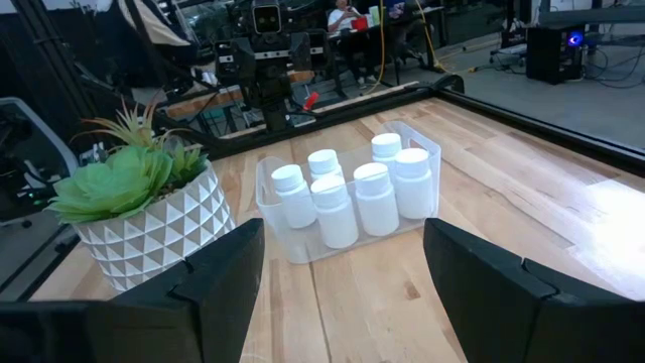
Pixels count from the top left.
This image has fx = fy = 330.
| the cap near (388, 144) distance (gripper tips) | 24.2 centimeters |
| the bottle near (375, 190) left/right of gripper | right |
| the bottle near (375, 190) distance along gripper axis | 18.3 centimeters |
